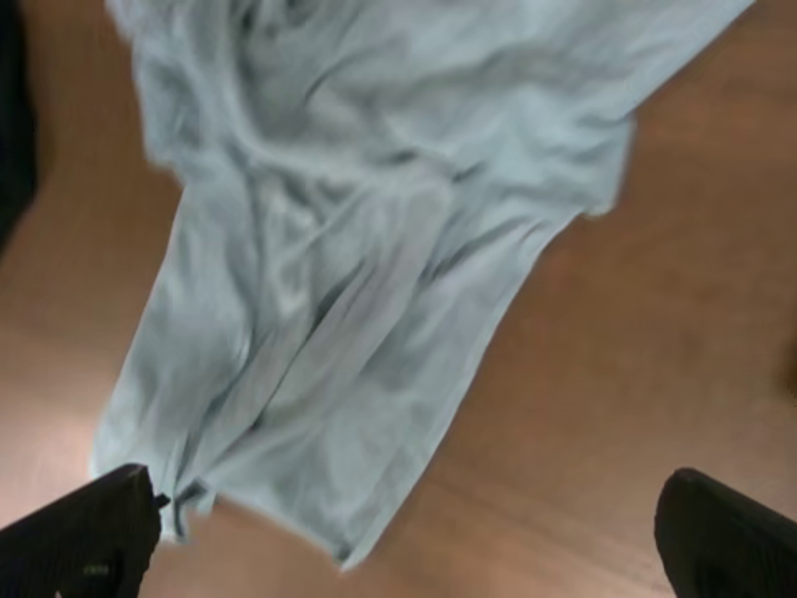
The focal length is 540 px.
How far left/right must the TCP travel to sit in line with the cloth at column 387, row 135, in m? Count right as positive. -0.016
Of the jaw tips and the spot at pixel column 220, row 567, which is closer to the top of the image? the jaw tips
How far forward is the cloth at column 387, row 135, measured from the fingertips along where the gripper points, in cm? 31.5
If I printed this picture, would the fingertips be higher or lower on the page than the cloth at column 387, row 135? lower
